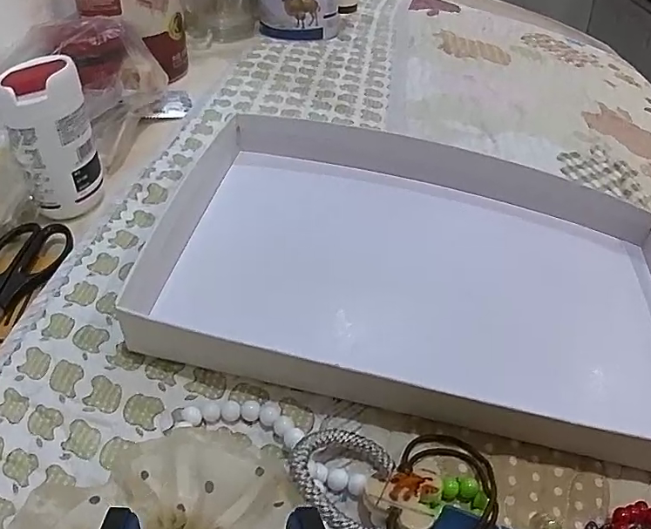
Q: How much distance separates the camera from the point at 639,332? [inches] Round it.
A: 12 inches.
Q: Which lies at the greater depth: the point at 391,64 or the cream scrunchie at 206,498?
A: The point at 391,64.
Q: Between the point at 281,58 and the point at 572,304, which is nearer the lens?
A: The point at 572,304.
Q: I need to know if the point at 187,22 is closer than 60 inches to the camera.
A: Yes.
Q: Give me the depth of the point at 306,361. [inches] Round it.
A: 9 inches.
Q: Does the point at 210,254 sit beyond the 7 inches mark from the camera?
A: Yes.
